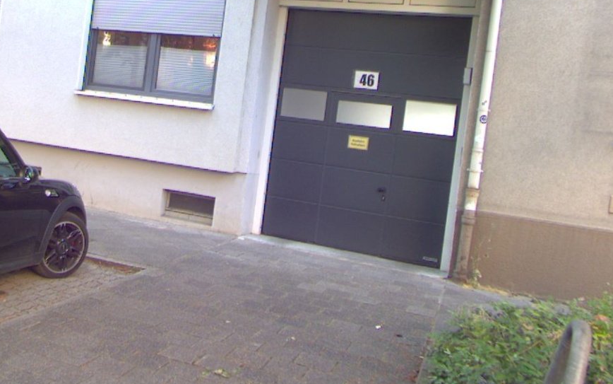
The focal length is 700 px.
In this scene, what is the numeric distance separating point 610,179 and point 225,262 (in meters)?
4.17

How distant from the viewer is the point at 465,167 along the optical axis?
848 cm

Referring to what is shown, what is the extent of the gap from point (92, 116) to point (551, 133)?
229 inches

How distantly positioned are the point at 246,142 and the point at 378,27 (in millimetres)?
2236

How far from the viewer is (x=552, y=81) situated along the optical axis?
825cm

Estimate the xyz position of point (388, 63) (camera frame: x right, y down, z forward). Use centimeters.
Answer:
(102, -160, 927)

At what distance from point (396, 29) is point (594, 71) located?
2299 mm

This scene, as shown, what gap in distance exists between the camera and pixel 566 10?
26.8 feet

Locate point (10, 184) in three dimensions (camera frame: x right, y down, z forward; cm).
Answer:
(-236, -4, 529)

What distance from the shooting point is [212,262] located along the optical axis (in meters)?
7.55

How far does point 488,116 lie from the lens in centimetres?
835

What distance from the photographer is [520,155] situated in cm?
835

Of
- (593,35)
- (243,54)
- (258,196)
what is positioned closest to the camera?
(593,35)

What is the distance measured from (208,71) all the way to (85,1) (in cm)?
212

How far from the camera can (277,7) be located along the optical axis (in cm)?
937

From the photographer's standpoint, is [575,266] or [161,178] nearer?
[575,266]

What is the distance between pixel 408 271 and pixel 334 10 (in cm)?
336

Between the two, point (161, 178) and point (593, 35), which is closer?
point (593, 35)

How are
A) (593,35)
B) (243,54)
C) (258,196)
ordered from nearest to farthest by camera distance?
(593,35) < (243,54) < (258,196)

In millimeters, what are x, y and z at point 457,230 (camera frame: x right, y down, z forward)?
(1673, 406, 8459)

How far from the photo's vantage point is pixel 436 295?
25.3 feet

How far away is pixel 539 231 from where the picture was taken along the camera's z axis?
27.2ft
